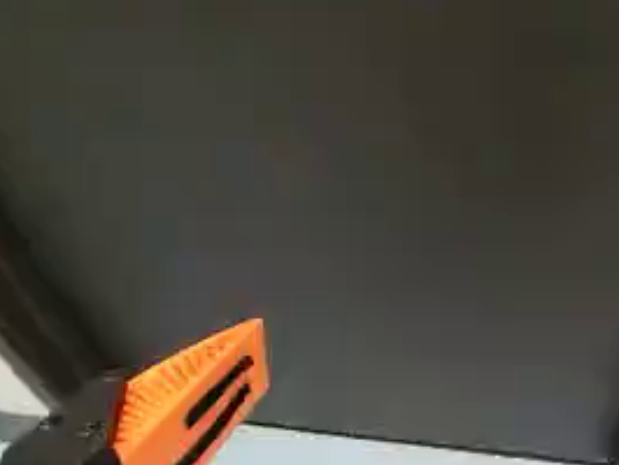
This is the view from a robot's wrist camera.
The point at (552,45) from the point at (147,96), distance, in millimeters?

426 millimeters

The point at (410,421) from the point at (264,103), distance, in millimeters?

657 millimeters

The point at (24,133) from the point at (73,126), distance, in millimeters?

74 millimeters

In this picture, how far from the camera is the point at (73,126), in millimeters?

723 millimeters

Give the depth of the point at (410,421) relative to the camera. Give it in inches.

39.4 inches

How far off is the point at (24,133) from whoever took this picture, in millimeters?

760 millimeters

